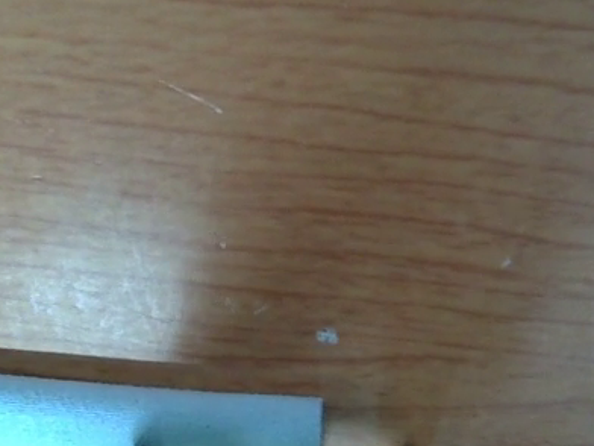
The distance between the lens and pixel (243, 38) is 7.2 centimeters.
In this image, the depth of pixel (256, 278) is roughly 8.3 centimeters.
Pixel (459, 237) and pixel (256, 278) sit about 2.8 centimeters from each other.
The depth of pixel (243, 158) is 7.7 centimeters.
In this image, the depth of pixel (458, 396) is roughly 8.7 centimeters.
